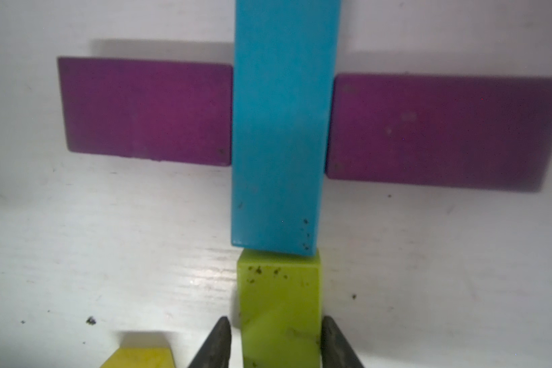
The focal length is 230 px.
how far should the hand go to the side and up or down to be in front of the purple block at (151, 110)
left by 37 millimeters and up by 80 millimeters

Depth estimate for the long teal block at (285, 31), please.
60 millimeters

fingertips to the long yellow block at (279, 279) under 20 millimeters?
no

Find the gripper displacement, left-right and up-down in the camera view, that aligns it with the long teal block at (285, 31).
right by 3 millimeters and up by 98 millimeters

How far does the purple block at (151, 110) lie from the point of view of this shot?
70 millimeters

